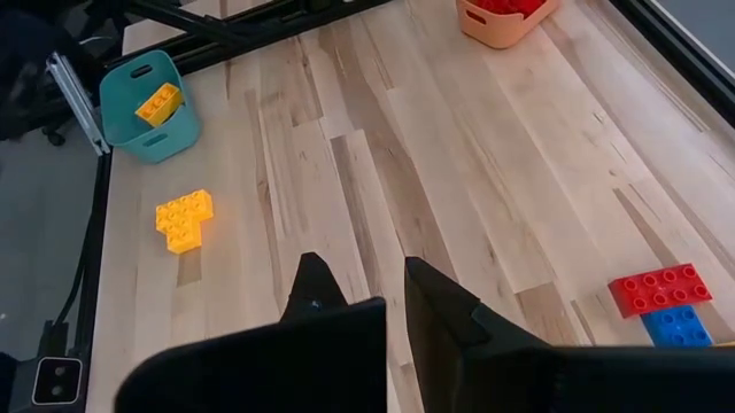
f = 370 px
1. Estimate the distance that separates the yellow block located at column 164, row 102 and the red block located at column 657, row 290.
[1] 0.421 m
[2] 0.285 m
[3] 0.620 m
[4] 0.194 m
[3] 0.620 m
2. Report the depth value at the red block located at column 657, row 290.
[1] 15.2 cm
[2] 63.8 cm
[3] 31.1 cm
[3] 31.1 cm
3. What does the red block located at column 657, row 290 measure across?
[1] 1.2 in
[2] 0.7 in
[1] 1.2 in
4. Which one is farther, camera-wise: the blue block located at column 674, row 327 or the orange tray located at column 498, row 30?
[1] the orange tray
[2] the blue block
[1] the orange tray
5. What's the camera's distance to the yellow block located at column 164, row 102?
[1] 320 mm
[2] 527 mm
[2] 527 mm
